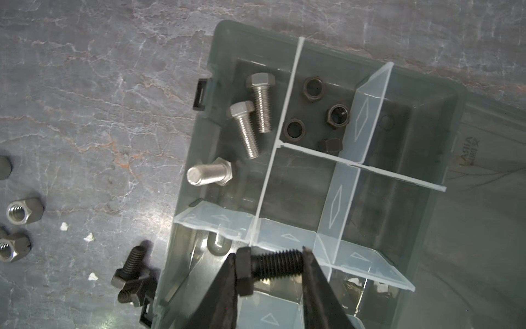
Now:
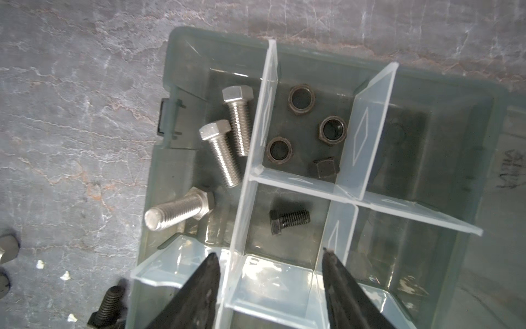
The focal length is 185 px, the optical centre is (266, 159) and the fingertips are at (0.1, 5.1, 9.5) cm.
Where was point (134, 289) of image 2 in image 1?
[173, 232]
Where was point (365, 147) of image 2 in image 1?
[365, 126]
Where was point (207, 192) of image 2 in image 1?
[230, 162]
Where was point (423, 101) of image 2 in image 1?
[408, 96]
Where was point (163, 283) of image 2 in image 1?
[201, 227]
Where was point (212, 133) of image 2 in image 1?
[241, 110]
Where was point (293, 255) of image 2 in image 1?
[300, 220]
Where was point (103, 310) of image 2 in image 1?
[129, 265]
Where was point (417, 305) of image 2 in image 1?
[397, 259]
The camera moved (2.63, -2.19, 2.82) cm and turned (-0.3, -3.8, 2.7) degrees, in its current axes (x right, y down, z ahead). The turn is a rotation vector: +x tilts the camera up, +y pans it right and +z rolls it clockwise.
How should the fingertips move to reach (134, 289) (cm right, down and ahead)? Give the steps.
Same point in image 1: (173, 232)
Lens distortion: small
Corrected for the turn = (173, 232) rotated by (0.3, 3.8, -2.7) degrees = (191, 233)
Parallax in x = 191 - 134 = 57 px
Pixels from centre = 191 - 266 = -75 px
Depth = (focal length × move right - pixels from centre × move ahead) / parallax = (185 × 2.63 - (-75) × 2.82) / 57 = (486.55 - (-211.5)) / 57 = 698.05 / 57 = 12.2 cm
Right of the camera ≈ -8.7 cm
Down from the camera ≈ 7.9 cm
From the fingertips = (right, down, depth) - fingertips = (-8.7, 7.9, 12.2) - (0.1, 5.1, 9.5) = (-8.8, 2.8, 2.7) cm
Between the fingers? no
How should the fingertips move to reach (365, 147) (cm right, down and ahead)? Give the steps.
Same point in image 1: (365, 126)
Lens distortion: small, but non-square pixels can throw off triangulation
Depth ≈ 10.6 cm
Right of the camera = (x - centre x) × depth / focal length = (365 - 266) × 10.6 / 185 = 5.7 cm
Down from the camera = (y - centre y) × depth / focal length = (147 - 159) × 10.6 / 185 = -0.7 cm
From the fingertips = (right, down, depth) - fingertips = (5.7, -0.7, 10.6) - (0.1, 5.1, 9.5) = (5.6, -5.8, 1.1) cm
Between the fingers? no
